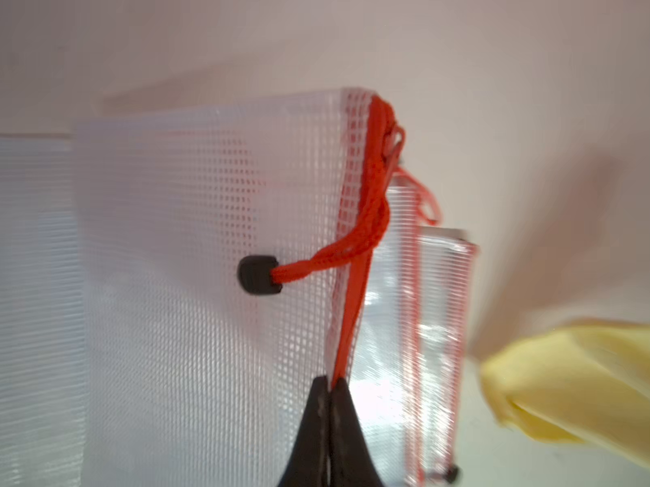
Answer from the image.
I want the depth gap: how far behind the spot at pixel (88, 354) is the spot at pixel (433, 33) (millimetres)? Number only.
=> 58
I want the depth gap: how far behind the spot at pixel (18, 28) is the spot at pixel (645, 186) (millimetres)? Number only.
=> 162
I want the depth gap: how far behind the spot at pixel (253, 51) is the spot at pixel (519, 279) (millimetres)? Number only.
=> 77
